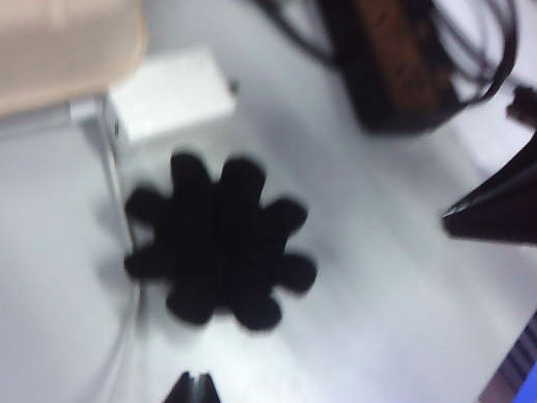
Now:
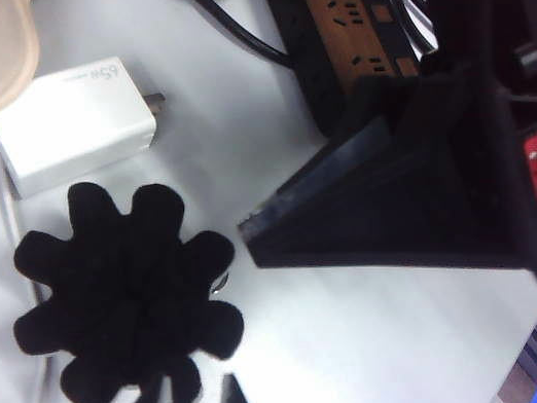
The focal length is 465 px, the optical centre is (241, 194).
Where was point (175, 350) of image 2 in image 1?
[259, 284]
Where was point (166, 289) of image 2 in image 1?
[250, 239]
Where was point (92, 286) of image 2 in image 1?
[189, 232]
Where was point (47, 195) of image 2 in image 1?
[141, 162]
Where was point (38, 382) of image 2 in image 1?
[134, 309]
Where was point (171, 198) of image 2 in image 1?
[254, 172]
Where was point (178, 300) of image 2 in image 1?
[260, 248]
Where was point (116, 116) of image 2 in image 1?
[205, 99]
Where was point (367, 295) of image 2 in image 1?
[397, 271]
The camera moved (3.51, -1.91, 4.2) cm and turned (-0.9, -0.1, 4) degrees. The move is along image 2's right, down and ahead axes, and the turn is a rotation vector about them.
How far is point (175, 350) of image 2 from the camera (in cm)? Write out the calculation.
Same point in image 1: (259, 284)
Lens distortion: small
Corrected for the turn = (259, 284) rotated by (0.9, 0.1, -4) degrees = (266, 275)
Parallax in x = 266 - 175 = 91 px
Pixels from centre = 266 - 241 = 25 px
Depth = (focal length * move right - pixels from centre * move ahead) / parallax = (465 * 3.51 - 25 * 4.2) / 91 = (1632.15 - 105) / 91 = 1527.15 / 91 = 16.8 cm
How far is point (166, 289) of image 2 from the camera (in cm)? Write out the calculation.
Same point in image 1: (250, 239)
Lens distortion: small
Corrected for the turn = (250, 239) rotated by (0.9, 0.1, -4) degrees = (254, 231)
Parallax in x = 254 - 166 = 88 px
Pixels from centre = 254 - 241 = 13 px
Depth = (focal length * move right - pixels from centre * move ahead) / parallax = (465 * 3.51 - 13 * 4.2) / 88 = (1632.15 - 54.6) / 88 = 1577.55 / 88 = 17.9 cm
